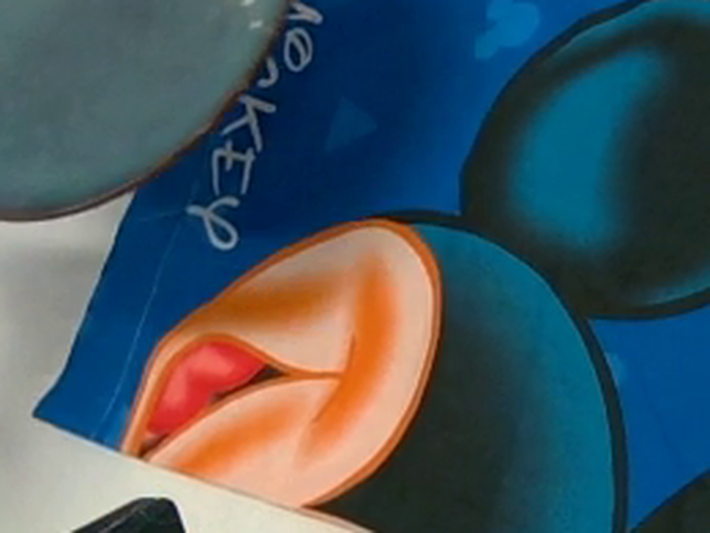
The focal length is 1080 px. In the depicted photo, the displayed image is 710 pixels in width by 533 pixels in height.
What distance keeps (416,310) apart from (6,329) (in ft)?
0.919

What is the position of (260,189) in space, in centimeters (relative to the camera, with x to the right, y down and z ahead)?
(-4.6, -3.8, 55.9)

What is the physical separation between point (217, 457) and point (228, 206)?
0.441 ft

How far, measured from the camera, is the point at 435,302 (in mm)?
465

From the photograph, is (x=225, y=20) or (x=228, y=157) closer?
(x=225, y=20)

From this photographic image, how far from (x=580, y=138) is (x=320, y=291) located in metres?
0.139

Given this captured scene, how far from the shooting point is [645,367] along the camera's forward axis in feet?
1.293

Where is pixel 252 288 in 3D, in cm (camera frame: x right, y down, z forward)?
(-4.8, 1.1, 53.4)

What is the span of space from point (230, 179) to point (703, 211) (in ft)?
0.853

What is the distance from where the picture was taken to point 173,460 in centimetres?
52.0

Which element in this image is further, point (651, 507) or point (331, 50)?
point (331, 50)

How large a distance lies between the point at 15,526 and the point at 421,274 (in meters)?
0.260

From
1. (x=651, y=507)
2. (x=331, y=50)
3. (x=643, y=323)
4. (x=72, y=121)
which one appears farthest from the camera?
(x=331, y=50)

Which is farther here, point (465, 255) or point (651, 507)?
point (465, 255)

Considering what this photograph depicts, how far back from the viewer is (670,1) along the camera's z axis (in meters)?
0.455

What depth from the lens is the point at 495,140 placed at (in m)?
0.481

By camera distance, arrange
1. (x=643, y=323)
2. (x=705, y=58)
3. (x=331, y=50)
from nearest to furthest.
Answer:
(x=643, y=323)
(x=705, y=58)
(x=331, y=50)

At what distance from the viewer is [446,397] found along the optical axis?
44.3 cm

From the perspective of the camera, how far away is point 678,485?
0.369 m

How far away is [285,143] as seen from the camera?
1.844 ft

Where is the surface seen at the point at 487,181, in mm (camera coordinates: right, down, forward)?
(59, -37, 474)

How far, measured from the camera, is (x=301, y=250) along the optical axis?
0.525 m

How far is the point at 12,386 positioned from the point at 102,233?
0.097m
